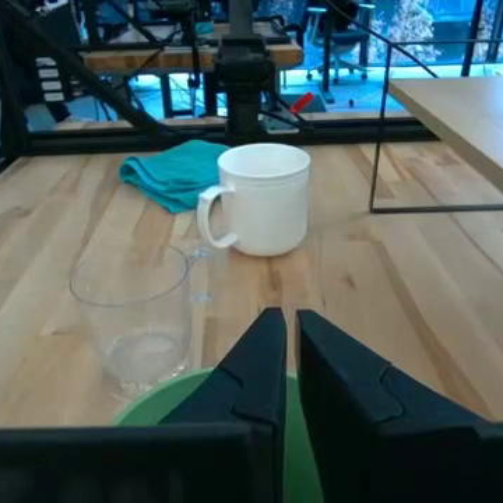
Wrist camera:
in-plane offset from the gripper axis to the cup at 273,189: Right 0.4 centimeters and down 3.4 centimeters
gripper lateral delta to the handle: Left 5.0 centimeters
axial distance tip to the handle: 28.8 centimeters
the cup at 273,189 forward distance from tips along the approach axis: 29.6 centimeters
